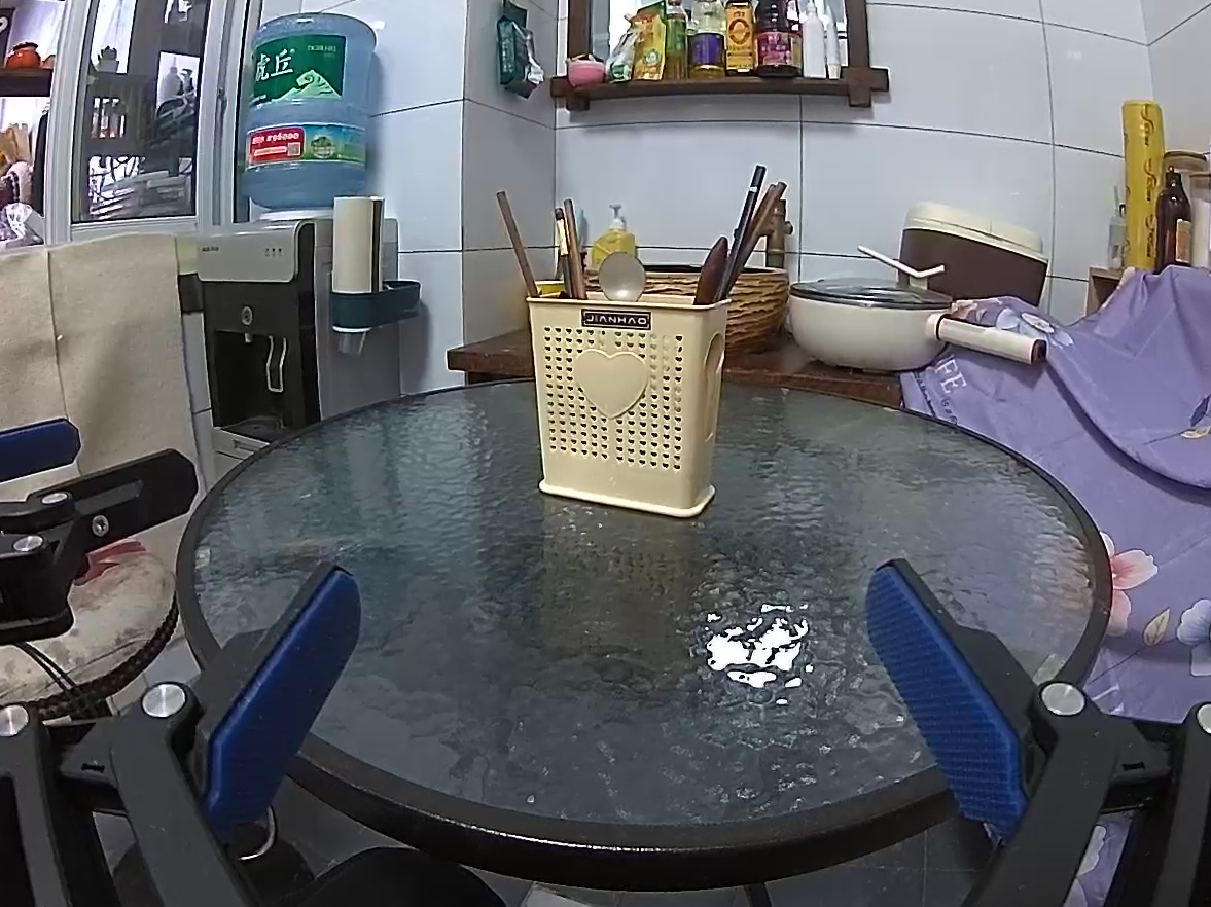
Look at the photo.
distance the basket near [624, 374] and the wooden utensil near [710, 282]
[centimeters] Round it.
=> 9 centimeters
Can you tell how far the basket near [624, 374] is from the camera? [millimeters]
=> 455 millimeters
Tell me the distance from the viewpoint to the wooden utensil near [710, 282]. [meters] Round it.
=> 0.42 meters
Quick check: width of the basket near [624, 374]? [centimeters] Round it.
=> 14 centimeters
